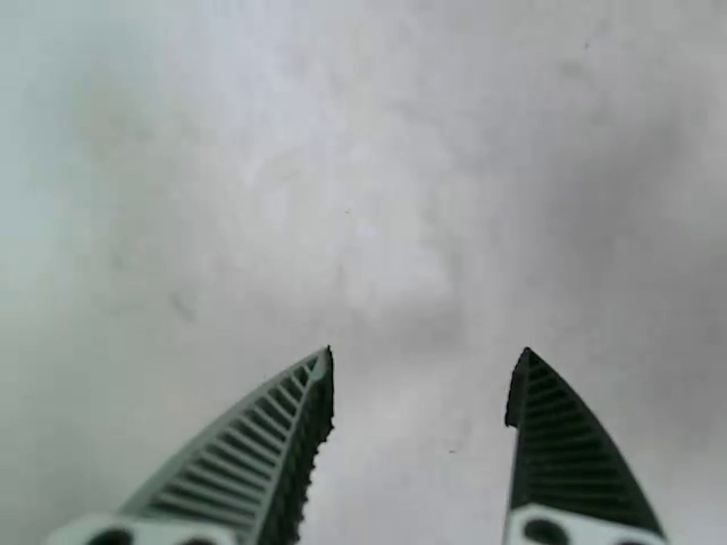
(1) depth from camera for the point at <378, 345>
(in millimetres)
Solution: 139 millimetres
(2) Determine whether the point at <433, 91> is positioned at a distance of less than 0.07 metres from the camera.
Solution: No
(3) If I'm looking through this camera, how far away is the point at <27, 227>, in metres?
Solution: 0.156 metres
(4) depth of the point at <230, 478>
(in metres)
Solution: 0.087 metres
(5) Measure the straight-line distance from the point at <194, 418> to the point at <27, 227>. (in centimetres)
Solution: 7.6 centimetres
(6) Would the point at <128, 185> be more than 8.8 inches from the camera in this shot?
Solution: No
